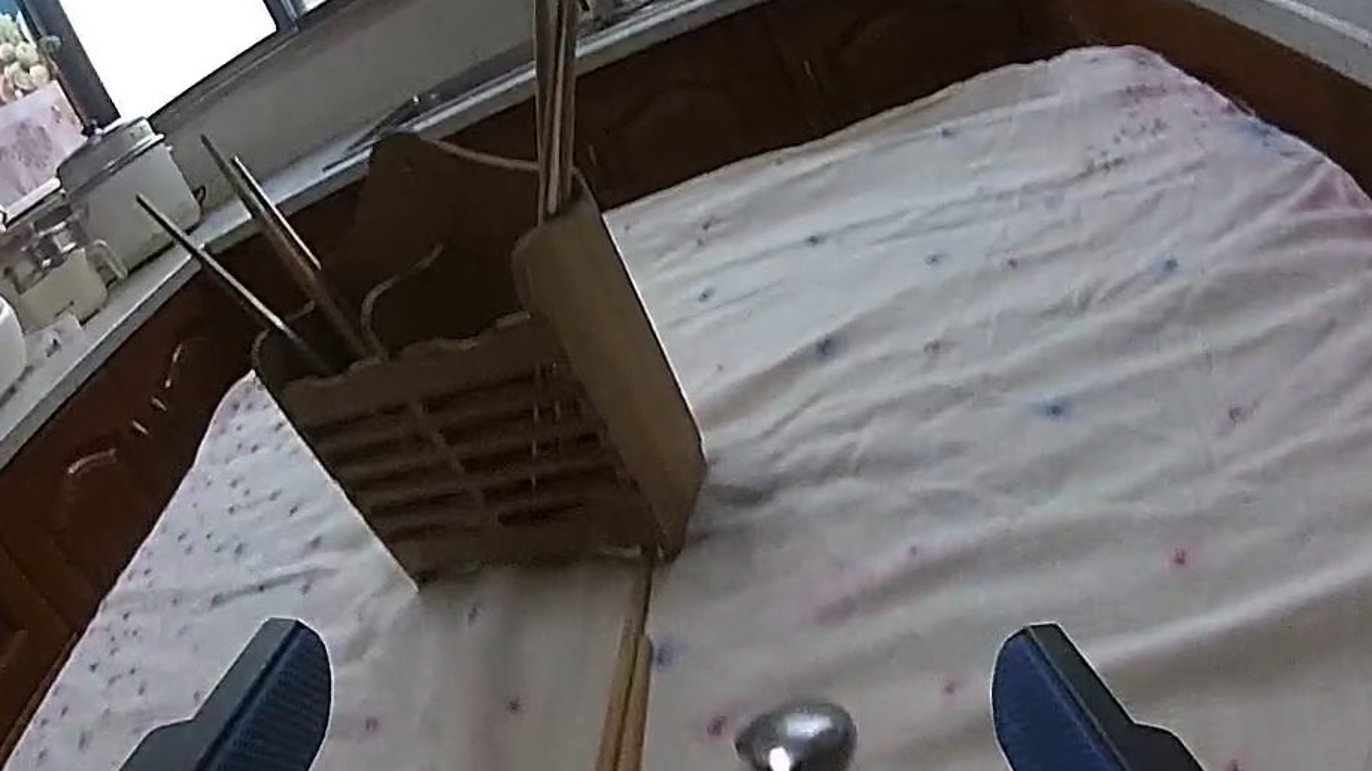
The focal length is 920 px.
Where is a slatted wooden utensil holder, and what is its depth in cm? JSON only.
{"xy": [515, 419], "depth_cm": 34.4}
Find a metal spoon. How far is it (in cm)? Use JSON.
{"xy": [797, 749], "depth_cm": 25.4}
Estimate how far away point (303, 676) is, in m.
0.104
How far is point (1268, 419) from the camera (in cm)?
26.8
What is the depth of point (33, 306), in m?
1.416
